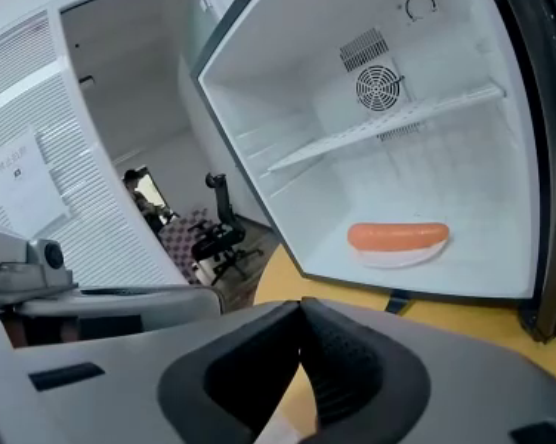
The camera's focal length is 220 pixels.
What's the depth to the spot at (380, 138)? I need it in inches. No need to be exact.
15 inches
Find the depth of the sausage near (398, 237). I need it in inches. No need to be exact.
13 inches
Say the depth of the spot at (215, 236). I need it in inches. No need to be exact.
97 inches
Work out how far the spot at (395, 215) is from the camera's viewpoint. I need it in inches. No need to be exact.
17 inches
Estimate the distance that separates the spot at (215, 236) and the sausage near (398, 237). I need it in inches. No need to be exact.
91 inches
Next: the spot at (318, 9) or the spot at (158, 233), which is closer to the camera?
the spot at (318, 9)
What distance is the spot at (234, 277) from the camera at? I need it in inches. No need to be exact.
94 inches
